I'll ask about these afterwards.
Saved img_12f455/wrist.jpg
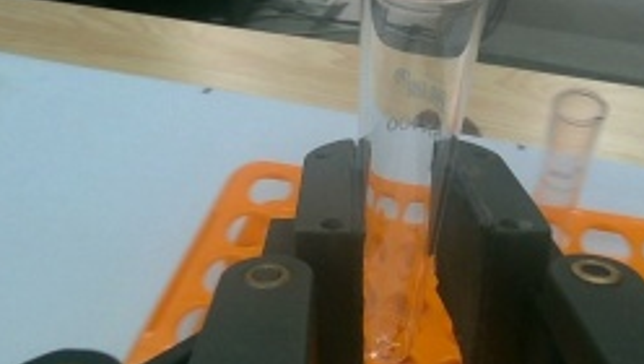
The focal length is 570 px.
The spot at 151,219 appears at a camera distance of 30.2cm.
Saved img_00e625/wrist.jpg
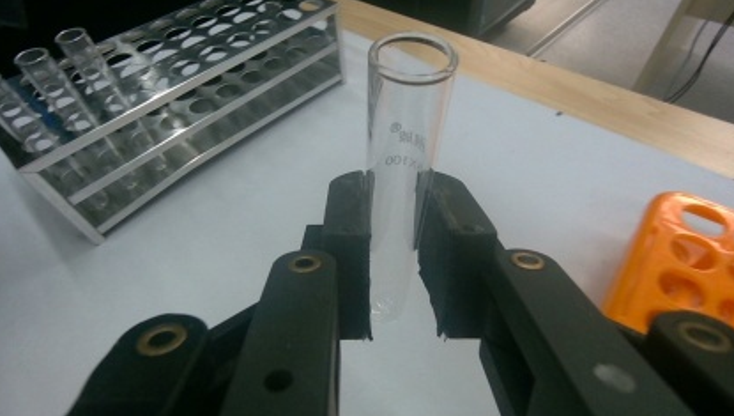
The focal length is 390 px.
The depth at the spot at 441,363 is 19.8cm.
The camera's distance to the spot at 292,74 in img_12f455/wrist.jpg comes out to 41.7cm.
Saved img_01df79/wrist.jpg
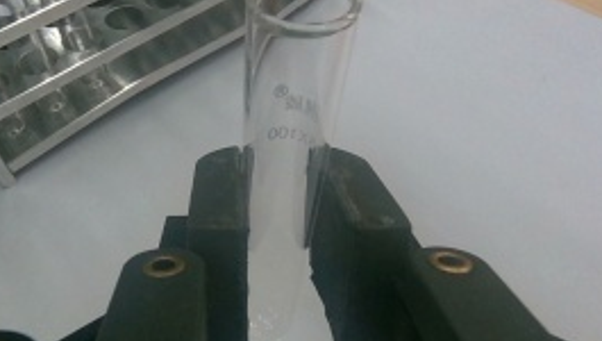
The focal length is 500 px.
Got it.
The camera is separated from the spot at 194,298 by 6.4cm.
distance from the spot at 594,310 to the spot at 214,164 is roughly 17.2cm
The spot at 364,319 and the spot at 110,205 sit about 16.5cm from each other.
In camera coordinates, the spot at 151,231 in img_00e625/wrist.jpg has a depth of 26.4cm.
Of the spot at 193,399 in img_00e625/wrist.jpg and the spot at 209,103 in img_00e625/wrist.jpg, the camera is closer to the spot at 193,399 in img_00e625/wrist.jpg.
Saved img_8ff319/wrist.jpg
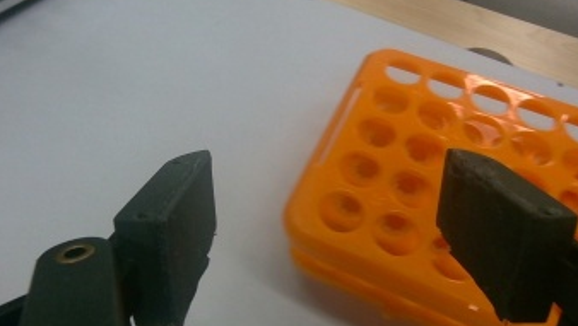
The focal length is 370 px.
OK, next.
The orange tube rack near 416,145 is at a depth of 16.7cm.
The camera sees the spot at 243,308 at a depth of 16.9cm.
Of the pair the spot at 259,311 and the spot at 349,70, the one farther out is the spot at 349,70.
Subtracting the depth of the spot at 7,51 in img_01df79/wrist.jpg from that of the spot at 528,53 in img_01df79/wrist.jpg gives 9.8cm.
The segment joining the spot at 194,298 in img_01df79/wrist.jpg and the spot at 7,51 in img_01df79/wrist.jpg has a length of 18.4cm.
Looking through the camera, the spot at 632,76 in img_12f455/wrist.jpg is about 142.0cm away.
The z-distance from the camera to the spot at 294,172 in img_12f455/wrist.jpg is 24.7cm.
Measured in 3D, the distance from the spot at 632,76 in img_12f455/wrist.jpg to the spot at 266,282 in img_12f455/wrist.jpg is 160.0cm.
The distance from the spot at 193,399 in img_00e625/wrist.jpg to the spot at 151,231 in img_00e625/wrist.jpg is 24.4cm.
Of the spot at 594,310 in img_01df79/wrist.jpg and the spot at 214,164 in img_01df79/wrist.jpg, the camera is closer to the spot at 214,164 in img_01df79/wrist.jpg.
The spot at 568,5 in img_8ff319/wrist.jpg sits 154.0cm from the camera.
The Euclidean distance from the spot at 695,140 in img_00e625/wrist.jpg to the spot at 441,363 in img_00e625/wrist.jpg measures 30.0cm.
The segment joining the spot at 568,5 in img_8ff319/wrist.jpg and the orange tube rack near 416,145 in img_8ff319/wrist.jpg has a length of 188.6cm.
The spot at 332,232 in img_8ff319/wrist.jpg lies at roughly 14.0cm from the camera.
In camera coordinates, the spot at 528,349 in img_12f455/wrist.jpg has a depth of 7.9cm.
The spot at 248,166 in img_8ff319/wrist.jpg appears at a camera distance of 21.5cm.
